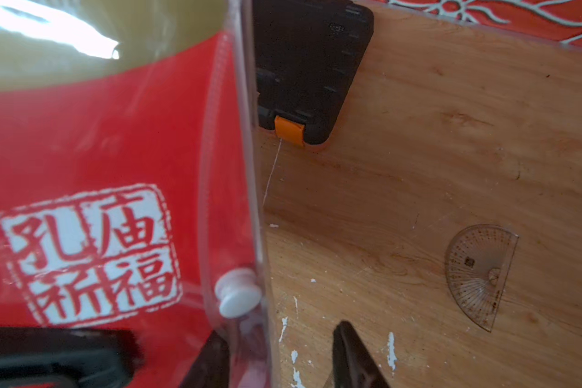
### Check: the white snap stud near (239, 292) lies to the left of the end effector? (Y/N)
Y

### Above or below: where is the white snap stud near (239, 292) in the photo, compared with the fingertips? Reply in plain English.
In the photo, the white snap stud near (239, 292) is above the fingertips.

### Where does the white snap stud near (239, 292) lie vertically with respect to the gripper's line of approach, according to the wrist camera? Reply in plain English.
You need 19 millimeters up.

